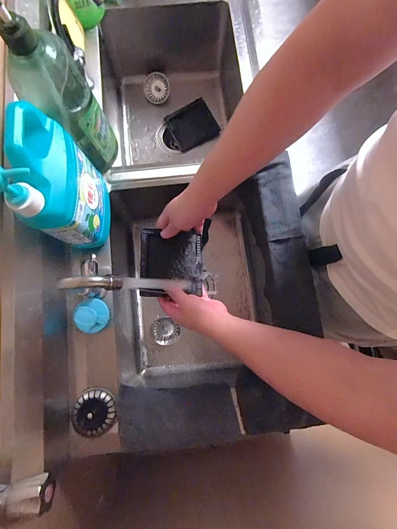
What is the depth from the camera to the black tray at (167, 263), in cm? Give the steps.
Opposite edges: (156, 229), (156, 297)
True span across the line of sight: about 13.1 cm
Span in pixels = 297 - 229 = 68 px
Focal length: about 260 px
Depth = focal length * true span / span in pixels = 260 * 13.1 / 68 = 50.1 cm
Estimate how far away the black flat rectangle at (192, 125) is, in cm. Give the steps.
Opposite edges: (170, 144), (215, 119)
True span across the line of sight: about 14.9 cm
Span in pixels = sqrt((215 - 170)^2 + (144 - 119)^2) = 51 px
Depth = focal length * true span / span in pixels = 260 * 14.9 / 51 = 76.0 cm
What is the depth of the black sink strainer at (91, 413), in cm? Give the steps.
Opposite edges: (92, 388), (92, 438)
True span across the line of sight: about 8.3 cm
Span in pixels = 438 - 388 = 50 px
Depth = focal length * true span / span in pixels = 260 * 8.3 / 50 = 43.2 cm
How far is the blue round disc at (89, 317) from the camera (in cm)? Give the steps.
Opposite edges: (72, 316), (110, 316)
True span across the line of sight: about 6.4 cm
Span in pixels = 110 - 72 = 38 px
Depth = focal length * true span / span in pixels = 260 * 6.4 / 38 = 43.8 cm
